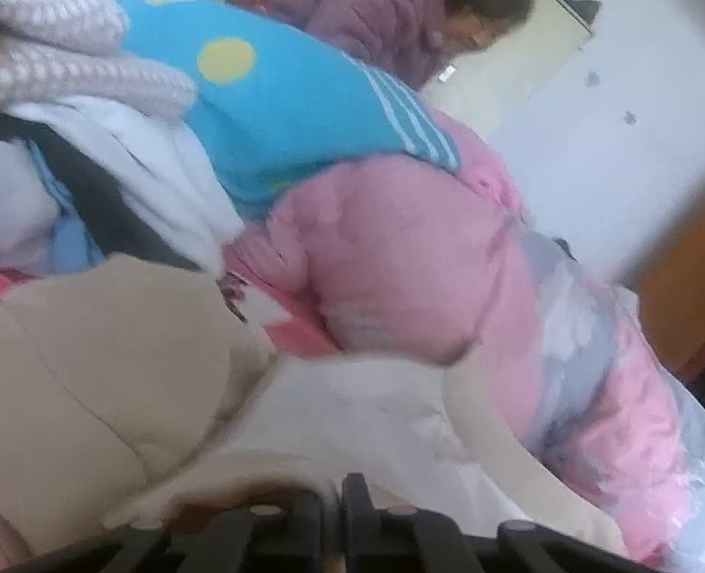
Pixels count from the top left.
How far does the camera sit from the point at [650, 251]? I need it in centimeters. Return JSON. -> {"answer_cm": 258.0}
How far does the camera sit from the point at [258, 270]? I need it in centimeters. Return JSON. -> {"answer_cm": 57.9}
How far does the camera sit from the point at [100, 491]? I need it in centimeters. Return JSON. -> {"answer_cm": 19.1}
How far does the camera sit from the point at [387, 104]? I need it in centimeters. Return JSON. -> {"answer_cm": 55.9}
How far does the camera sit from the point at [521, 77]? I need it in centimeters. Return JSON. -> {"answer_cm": 214.6}
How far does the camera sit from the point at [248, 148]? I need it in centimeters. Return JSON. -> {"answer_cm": 53.4}
